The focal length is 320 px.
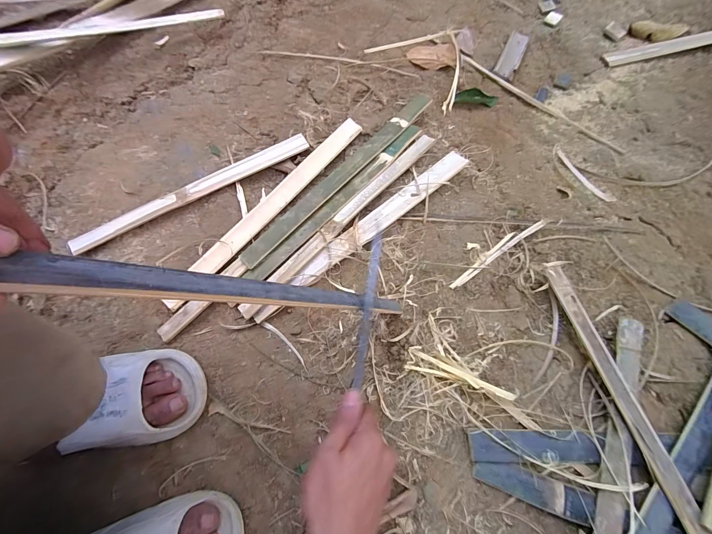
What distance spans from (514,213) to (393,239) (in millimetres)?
197

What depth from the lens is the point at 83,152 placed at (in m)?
0.589

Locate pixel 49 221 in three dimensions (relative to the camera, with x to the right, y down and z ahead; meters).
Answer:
(-0.516, -0.077, 0.540)

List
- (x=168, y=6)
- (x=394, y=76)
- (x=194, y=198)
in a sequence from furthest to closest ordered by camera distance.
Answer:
(x=168, y=6), (x=394, y=76), (x=194, y=198)

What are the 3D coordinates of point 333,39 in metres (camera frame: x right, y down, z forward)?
(-0.044, -0.453, 0.639)

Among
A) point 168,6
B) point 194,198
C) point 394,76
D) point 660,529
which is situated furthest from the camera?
point 168,6

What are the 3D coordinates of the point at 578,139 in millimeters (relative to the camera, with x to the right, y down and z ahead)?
(379, -217, 545)

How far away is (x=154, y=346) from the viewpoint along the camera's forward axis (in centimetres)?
45.7

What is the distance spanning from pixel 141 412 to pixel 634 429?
57.7 cm

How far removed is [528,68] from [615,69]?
148 mm

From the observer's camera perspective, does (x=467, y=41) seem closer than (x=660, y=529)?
No

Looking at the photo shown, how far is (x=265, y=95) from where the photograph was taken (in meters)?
0.596

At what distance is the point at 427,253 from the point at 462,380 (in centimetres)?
18.3

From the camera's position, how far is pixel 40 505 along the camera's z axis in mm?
406

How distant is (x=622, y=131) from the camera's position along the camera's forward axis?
1.791 ft

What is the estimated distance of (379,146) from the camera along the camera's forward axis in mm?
518

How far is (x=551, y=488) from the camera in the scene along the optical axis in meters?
0.362

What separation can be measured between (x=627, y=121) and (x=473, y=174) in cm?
28.8

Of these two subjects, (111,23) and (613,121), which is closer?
(613,121)

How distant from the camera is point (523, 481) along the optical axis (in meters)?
0.369

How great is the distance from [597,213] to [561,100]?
8.97 inches

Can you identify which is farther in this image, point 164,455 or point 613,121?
point 613,121

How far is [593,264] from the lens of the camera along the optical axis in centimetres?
47.1
